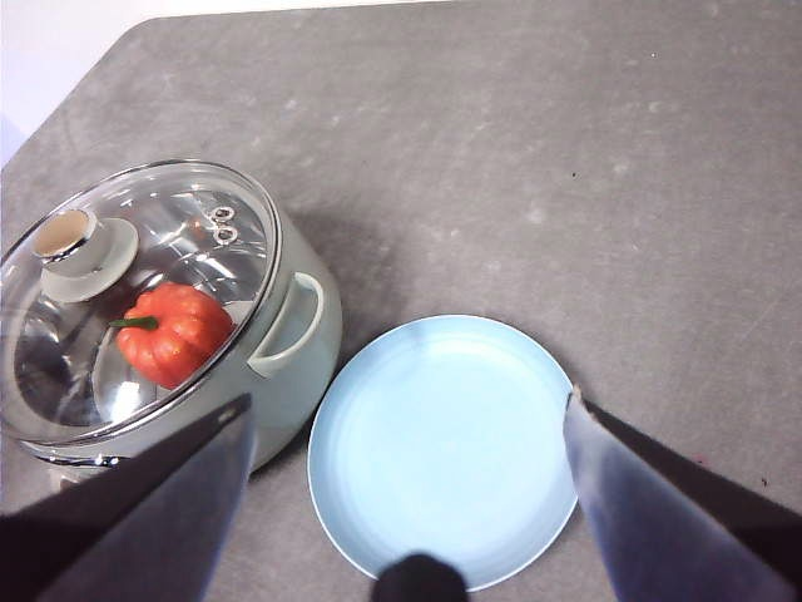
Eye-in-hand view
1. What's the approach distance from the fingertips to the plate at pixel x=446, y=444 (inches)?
9 in
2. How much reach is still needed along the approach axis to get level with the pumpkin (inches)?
10 in
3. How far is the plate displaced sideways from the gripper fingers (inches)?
Right: 1 in
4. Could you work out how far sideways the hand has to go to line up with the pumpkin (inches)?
Left: 7 in
